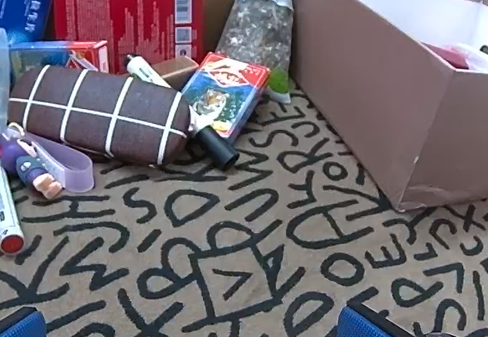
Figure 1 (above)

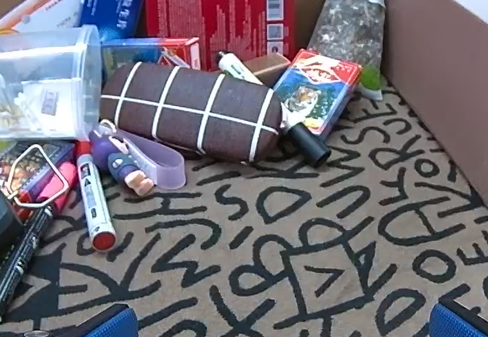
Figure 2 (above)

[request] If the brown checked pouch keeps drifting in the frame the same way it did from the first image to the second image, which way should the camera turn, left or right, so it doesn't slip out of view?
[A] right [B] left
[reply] [A] right
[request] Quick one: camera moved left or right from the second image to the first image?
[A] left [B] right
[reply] [B] right
